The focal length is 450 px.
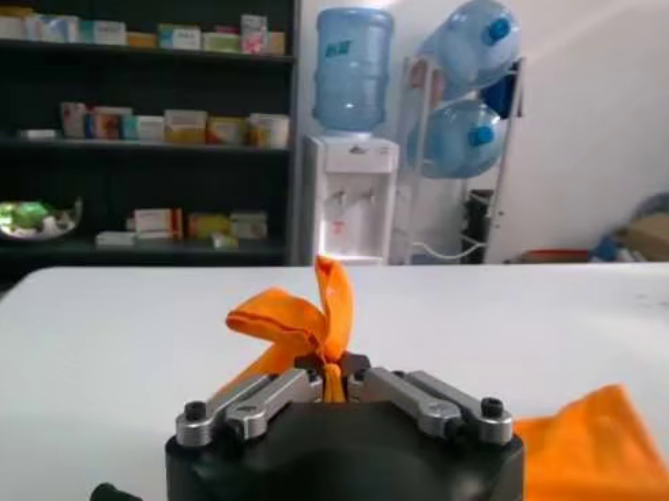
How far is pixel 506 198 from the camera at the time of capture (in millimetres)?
2173

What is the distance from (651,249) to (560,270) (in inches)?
70.85

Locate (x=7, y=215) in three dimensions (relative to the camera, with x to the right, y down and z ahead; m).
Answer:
(-1.167, -0.124, 1.516)

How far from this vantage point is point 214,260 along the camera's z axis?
1902 millimetres

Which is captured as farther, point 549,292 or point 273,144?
point 273,144

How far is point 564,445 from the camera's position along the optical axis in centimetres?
33.5

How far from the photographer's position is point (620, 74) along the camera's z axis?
2054 millimetres

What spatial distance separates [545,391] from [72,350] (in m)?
0.46

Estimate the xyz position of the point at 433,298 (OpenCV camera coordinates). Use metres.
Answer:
(0.130, 0.064, 0.602)

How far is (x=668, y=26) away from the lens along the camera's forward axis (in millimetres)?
2015

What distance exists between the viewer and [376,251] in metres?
1.73

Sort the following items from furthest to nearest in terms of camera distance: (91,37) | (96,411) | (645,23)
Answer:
1. (645,23)
2. (91,37)
3. (96,411)

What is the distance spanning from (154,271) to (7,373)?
0.25 metres

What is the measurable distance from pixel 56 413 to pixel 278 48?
5.142ft

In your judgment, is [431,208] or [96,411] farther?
[431,208]

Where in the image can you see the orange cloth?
[304, 317]

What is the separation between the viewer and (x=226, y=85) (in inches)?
67.74

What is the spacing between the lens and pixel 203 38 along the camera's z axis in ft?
5.04
